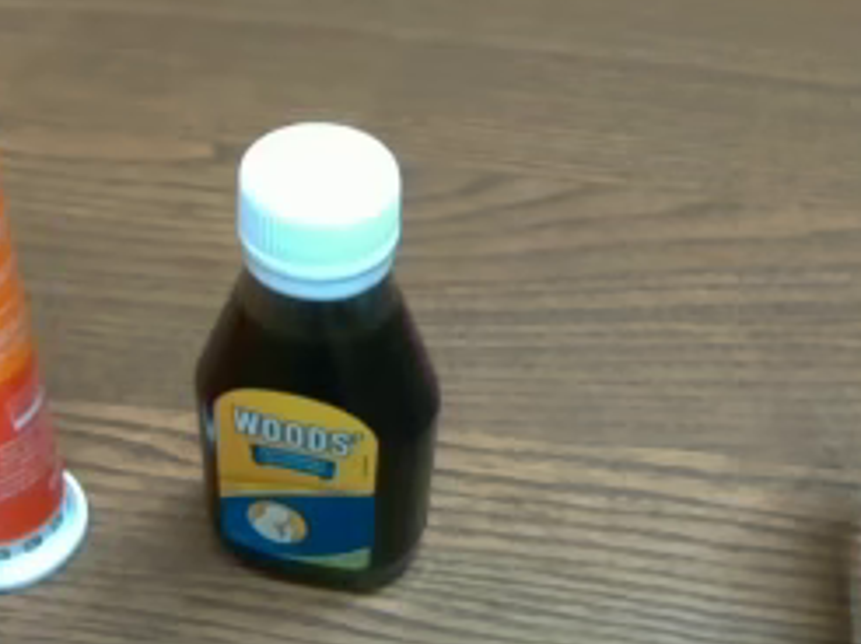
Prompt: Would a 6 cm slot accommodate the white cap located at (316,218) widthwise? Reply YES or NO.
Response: YES.

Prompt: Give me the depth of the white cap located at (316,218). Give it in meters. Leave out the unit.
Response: 0.202

